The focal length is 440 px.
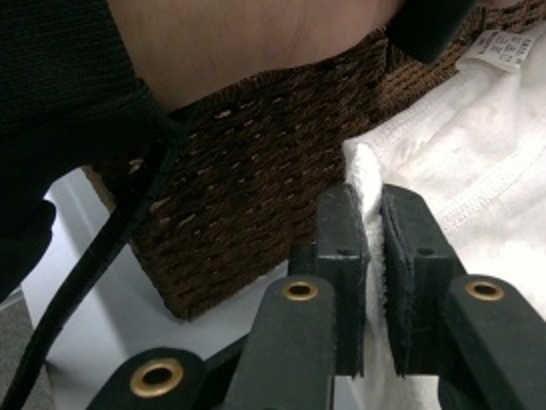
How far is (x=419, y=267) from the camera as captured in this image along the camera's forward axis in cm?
7.4

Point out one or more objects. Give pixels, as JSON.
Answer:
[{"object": "small label", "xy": [503, 49]}]

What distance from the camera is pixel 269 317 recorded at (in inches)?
2.58

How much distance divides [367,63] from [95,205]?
0.735ft

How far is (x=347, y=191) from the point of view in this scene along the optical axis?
11.0 centimetres

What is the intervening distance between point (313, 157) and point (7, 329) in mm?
1138

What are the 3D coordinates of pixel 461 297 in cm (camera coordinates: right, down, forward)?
(3.0, 1.5, 6.6)

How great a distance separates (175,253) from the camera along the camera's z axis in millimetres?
214

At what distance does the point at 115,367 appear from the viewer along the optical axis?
23.5 centimetres

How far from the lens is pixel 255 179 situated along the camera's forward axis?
0.705 ft

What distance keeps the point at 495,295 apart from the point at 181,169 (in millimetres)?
148

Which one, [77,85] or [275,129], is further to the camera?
[275,129]

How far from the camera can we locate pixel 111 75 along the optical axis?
8.1 cm

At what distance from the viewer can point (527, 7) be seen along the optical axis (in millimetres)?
269

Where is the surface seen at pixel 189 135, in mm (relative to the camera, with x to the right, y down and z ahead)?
(-34, -29, 185)

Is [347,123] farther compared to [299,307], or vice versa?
[347,123]

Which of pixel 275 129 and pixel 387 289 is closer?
pixel 387 289

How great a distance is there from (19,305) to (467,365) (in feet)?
4.26
